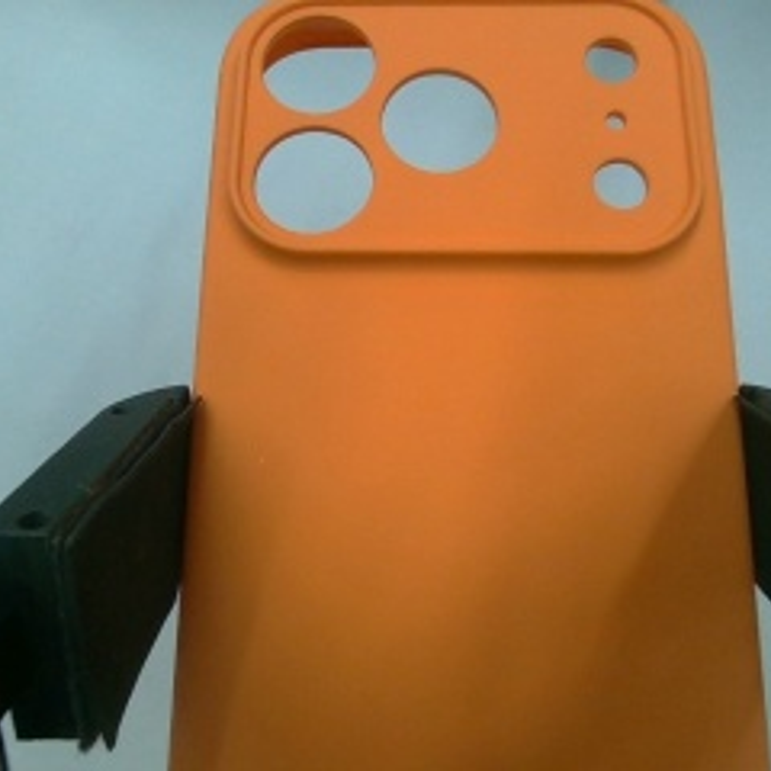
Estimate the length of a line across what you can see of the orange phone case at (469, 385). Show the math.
Physical size ≈ 6.6 cm
Edge pixels: (197, 385), (734, 385)
Apparent size = 734 - 197 = 537 px
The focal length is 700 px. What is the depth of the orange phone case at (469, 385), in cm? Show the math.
Distance from the camera = focal length × physical size / apparent size = 700 × 6.6 / 537 = 8.6 cm
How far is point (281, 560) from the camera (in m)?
0.082
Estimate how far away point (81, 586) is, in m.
0.062
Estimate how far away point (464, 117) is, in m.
0.242
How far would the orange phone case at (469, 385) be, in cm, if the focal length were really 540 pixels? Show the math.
Distance from the camera = focal length × physical size / apparent size = 540 × 6.6 / 537 = 6.6 cm
